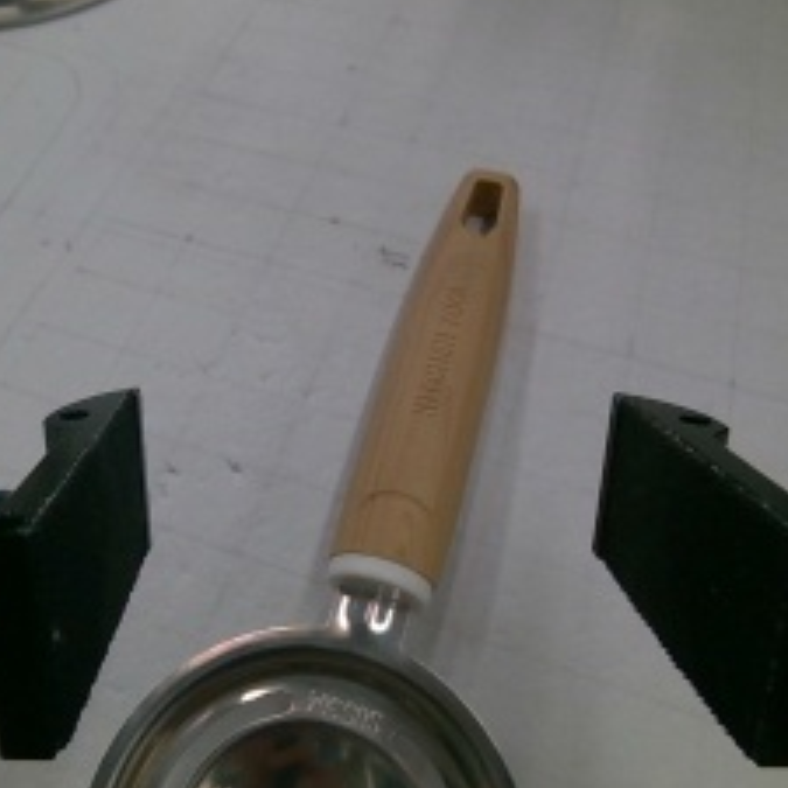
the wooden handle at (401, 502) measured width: 2.2 cm
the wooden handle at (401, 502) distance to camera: 14.5 cm
